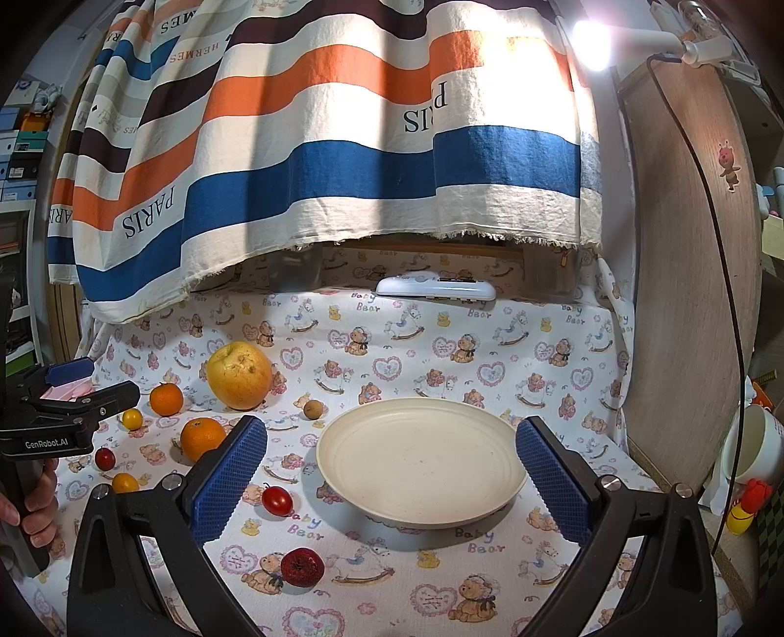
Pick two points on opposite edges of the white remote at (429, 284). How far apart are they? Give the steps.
True size: about 13.5 cm
Endpoints: (378, 281), (493, 288)
Size in the image = sqrt((493 - 378)^2 + (288 - 281)^2) = 115 px
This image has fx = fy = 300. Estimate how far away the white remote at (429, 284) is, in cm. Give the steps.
Distance = focal length * true size / size in the image = 300 * 13.5 / 115 = 35.2 cm
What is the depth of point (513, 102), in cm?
22.2
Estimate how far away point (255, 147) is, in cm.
28.8
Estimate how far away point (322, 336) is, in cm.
37.8
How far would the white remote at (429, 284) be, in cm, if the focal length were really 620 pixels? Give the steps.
Distance = focal length * true size / size in the image = 620 * 13.5 / 115 = 72.8 cm
